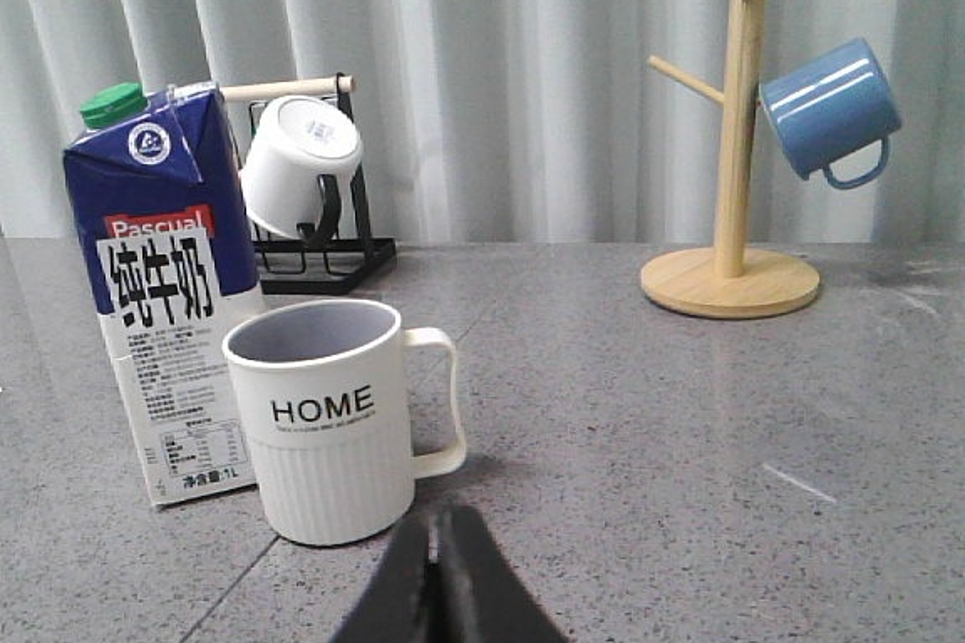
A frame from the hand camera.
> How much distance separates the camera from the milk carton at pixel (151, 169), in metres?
0.38m
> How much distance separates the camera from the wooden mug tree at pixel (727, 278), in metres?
0.63m
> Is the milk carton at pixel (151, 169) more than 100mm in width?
no
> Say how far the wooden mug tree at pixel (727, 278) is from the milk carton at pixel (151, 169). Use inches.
17in
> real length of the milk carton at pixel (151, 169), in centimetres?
21cm
